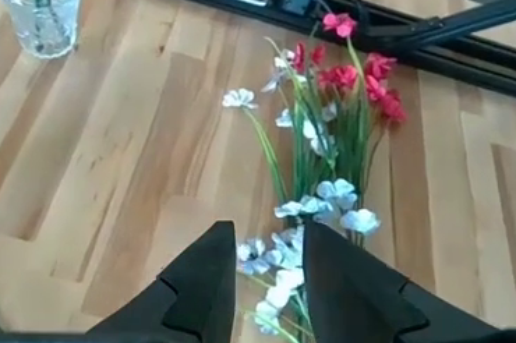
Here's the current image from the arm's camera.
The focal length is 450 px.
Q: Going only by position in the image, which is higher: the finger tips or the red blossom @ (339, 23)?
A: the red blossom @ (339, 23)
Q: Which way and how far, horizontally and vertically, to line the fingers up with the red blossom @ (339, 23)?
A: 4.0 in to the right; 1.4 in up
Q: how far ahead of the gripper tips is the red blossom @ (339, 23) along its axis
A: 15.9 in
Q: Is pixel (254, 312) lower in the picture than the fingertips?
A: yes
